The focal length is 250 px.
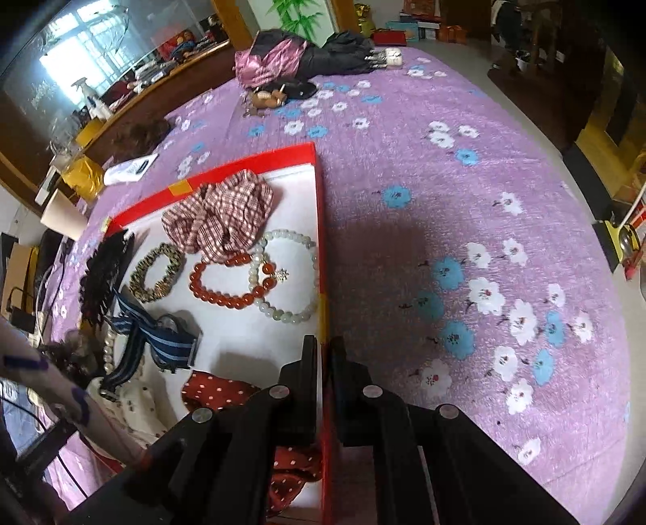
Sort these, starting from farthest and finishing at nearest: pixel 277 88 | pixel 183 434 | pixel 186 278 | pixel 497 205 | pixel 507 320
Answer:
pixel 277 88, pixel 186 278, pixel 497 205, pixel 507 320, pixel 183 434

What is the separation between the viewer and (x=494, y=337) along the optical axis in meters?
0.114

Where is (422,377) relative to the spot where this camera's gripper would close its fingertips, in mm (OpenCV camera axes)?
(55, 17, -11)

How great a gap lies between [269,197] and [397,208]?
9.1 cm

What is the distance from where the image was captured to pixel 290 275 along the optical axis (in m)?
0.156

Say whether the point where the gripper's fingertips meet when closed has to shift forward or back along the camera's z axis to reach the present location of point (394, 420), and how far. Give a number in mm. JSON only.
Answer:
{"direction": "back", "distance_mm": 67}

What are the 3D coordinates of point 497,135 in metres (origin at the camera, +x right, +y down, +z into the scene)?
(0.174, -0.139, 0.164)

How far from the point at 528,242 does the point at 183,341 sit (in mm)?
242

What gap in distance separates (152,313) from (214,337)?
7.2 centimetres

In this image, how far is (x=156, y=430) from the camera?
11.4 cm

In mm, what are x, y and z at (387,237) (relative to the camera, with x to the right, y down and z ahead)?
(45, -27, 155)

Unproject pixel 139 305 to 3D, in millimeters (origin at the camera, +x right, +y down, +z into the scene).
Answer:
(-157, 24, 176)

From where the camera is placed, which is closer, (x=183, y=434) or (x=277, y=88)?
(x=183, y=434)

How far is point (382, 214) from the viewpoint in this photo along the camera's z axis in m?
0.163

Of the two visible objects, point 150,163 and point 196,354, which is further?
point 150,163

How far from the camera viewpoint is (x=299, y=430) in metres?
0.065

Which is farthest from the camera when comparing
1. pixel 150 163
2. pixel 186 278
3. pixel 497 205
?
pixel 150 163

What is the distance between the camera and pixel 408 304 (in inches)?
5.33

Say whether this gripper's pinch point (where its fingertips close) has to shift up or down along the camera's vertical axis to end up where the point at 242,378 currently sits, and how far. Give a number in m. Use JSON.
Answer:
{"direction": "down", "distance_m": 0.024}

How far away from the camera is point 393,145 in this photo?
0.616 ft

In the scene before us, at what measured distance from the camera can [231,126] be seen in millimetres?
271

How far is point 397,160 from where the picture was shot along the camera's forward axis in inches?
7.05

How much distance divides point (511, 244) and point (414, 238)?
7.1 centimetres

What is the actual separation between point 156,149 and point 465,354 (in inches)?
19.47

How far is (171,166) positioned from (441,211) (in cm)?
32.9

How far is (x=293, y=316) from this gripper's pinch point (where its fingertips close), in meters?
0.026

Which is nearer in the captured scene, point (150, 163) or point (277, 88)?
point (277, 88)
